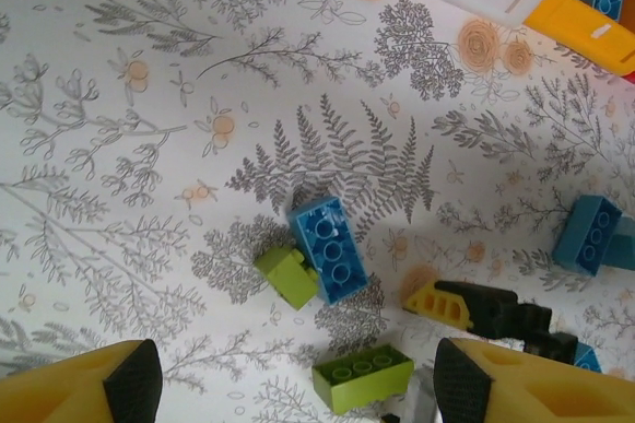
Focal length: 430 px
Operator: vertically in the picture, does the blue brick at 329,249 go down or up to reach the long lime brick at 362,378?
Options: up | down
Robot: down
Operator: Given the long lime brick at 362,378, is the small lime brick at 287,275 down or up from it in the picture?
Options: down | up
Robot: up
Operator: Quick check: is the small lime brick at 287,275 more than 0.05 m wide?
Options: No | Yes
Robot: No
